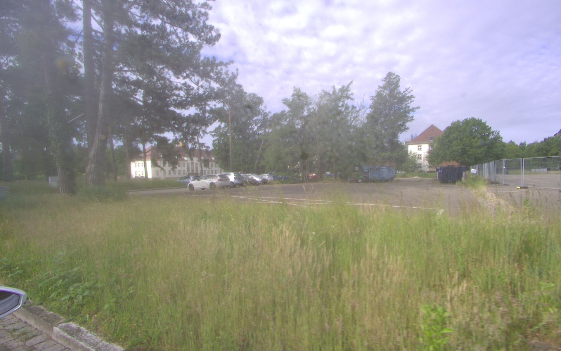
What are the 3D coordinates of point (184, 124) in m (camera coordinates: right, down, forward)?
(-6.54, -3.66, 19.44)

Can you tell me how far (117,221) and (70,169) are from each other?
11984 millimetres

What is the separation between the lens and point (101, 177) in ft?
48.4

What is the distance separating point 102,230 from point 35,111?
40.0m

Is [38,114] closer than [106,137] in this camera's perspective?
No

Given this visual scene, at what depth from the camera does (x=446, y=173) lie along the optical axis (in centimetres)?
2721

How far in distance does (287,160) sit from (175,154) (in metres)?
19.1

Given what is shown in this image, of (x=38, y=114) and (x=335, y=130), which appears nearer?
(x=335, y=130)

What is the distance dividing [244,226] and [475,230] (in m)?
3.61

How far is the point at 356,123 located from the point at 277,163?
413 inches

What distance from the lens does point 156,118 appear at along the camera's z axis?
20.8 meters

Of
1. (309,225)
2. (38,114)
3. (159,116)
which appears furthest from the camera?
(38,114)

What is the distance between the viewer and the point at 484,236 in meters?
3.71

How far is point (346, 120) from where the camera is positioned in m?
29.2

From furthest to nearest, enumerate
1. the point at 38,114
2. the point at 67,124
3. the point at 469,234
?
the point at 38,114 → the point at 67,124 → the point at 469,234

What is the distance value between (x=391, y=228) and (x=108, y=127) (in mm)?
15543

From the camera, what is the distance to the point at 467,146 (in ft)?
217

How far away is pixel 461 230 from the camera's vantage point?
407cm

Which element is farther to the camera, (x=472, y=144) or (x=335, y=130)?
(x=472, y=144)

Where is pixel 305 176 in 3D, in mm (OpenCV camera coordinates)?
(2835, -449, 33097)

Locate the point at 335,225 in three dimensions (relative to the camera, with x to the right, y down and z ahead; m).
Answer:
(0.91, 0.71, 4.75)

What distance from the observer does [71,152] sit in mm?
14596

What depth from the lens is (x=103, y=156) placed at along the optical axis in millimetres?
14901
